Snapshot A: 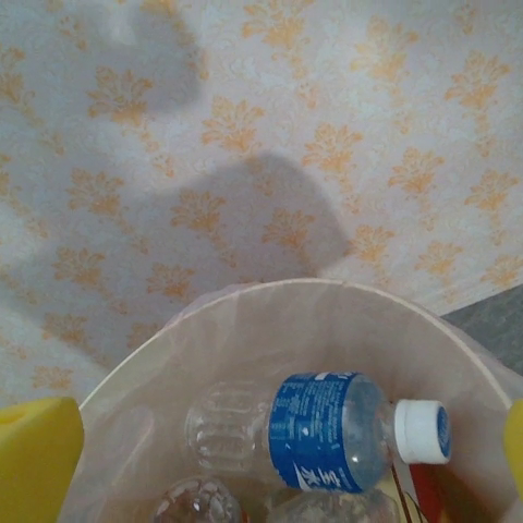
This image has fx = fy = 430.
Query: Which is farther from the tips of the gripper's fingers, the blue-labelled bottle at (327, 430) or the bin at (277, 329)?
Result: the bin
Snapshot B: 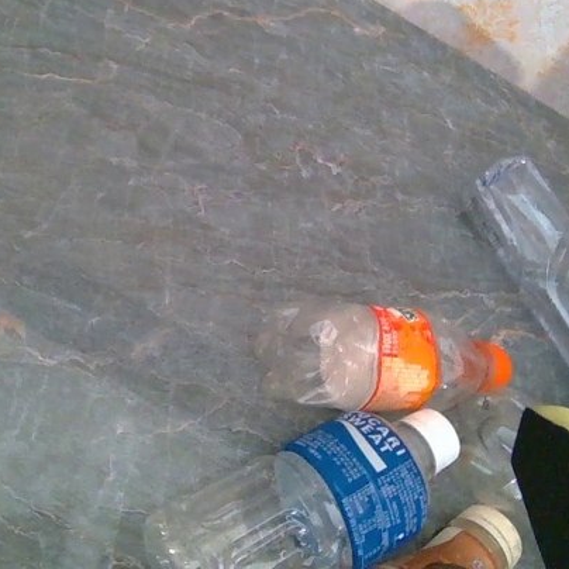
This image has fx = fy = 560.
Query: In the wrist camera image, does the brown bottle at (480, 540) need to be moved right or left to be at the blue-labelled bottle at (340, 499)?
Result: left
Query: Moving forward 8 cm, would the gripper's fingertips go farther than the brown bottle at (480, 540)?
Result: no
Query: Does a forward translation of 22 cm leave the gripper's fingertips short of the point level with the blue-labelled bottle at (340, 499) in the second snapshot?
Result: no
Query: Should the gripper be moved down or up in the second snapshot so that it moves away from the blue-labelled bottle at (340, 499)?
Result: up
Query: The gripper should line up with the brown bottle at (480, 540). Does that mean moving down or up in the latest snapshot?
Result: down
